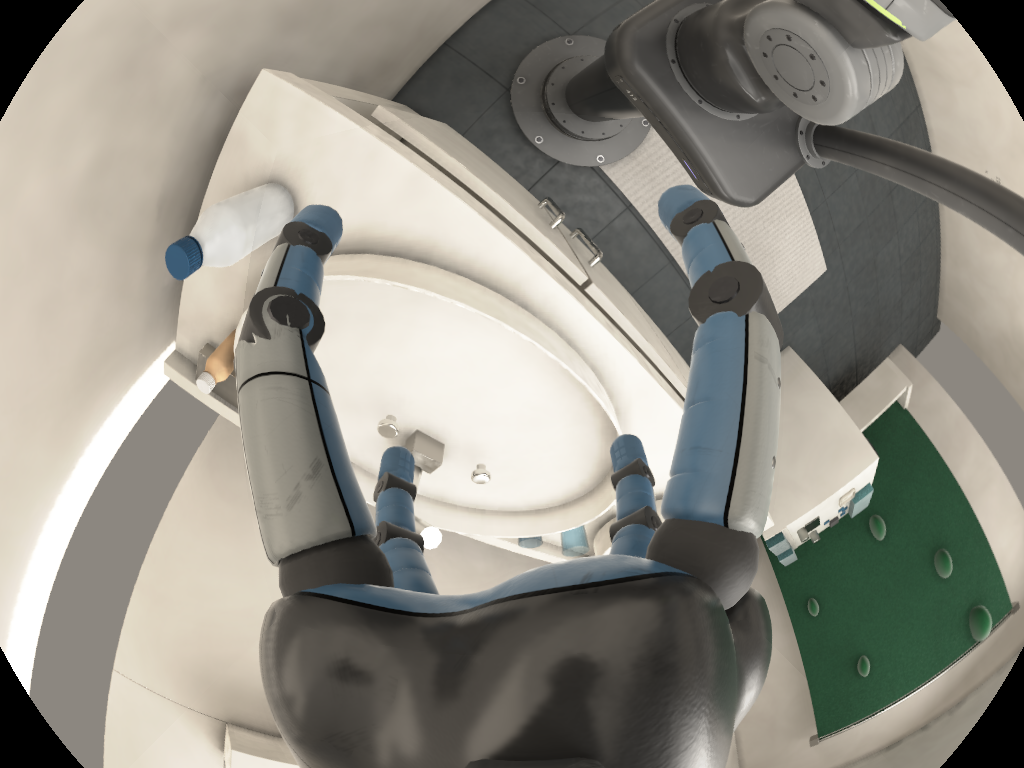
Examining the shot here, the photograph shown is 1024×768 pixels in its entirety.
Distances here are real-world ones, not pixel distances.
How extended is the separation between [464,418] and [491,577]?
28.18 inches

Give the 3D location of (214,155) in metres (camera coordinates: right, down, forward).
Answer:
(-0.475, -0.365, 0.319)

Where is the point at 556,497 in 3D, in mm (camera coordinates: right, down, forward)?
(97, 246, 721)

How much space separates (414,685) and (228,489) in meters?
0.886

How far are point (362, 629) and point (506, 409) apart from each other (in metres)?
0.524

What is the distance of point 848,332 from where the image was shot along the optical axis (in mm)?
1466

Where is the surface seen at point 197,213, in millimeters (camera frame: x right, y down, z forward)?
(-556, -301, 378)

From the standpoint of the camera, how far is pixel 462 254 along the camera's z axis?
15.49 inches

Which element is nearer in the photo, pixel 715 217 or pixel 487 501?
pixel 715 217

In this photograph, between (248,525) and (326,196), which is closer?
(326,196)

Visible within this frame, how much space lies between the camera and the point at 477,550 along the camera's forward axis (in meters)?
1.037

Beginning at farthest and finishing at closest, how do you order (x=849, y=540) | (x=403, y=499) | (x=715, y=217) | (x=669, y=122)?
(x=849, y=540), (x=669, y=122), (x=403, y=499), (x=715, y=217)

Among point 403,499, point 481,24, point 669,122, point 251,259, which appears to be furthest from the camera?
point 481,24

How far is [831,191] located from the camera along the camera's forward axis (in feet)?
3.119

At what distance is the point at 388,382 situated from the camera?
51.0cm

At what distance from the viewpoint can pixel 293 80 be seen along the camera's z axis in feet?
0.792

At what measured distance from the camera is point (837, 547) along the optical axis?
132.1 cm

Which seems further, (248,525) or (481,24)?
(481,24)

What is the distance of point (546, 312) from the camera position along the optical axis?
450 mm

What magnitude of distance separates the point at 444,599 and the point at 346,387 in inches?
21.17

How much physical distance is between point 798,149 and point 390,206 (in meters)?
0.552

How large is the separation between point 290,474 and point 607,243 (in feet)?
4.415

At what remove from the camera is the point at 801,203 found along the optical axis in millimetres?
1006
